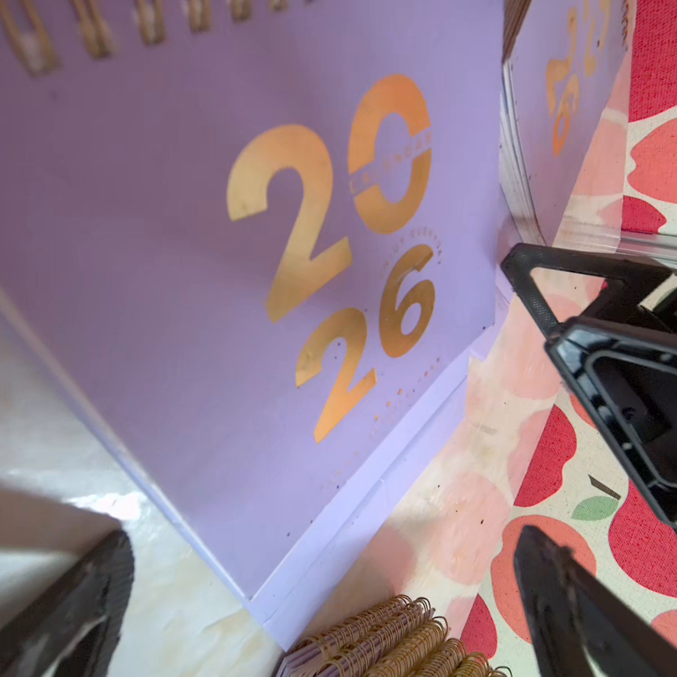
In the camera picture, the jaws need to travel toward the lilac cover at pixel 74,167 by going up.
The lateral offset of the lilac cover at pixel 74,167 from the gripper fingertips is 1.5 inches left.
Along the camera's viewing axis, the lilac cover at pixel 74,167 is 2.3 inches out.
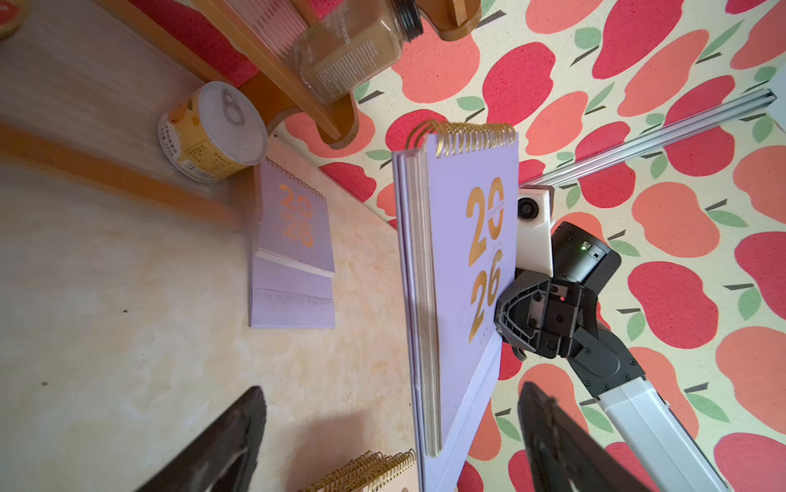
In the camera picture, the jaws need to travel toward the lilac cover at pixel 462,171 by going up.
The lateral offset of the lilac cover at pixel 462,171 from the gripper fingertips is 1.2 inches right.
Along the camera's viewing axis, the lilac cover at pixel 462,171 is 4.6 inches out.
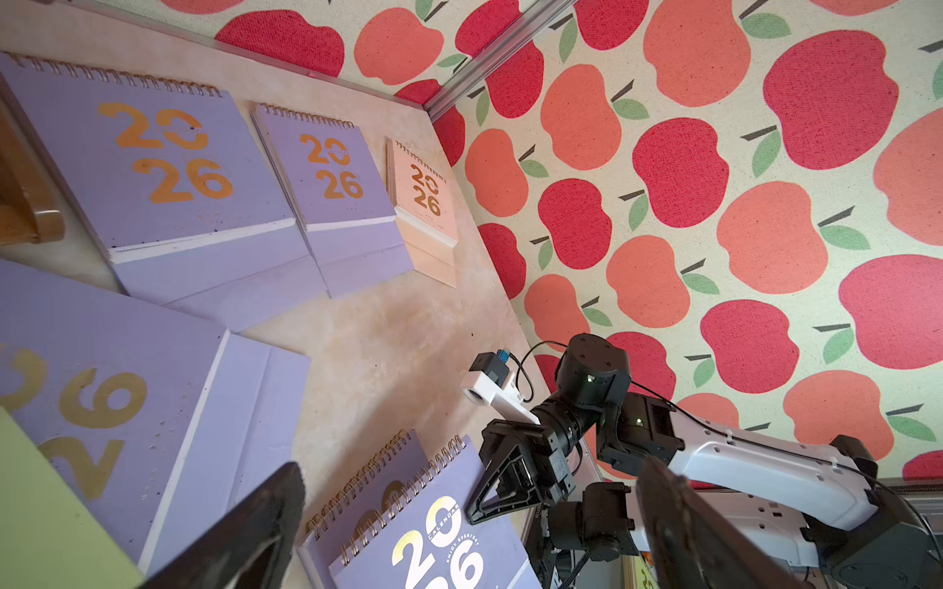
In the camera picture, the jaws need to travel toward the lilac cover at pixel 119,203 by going up.
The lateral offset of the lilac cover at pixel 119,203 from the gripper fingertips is 9.7 inches left.
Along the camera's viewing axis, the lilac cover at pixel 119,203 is 9.2 inches out.
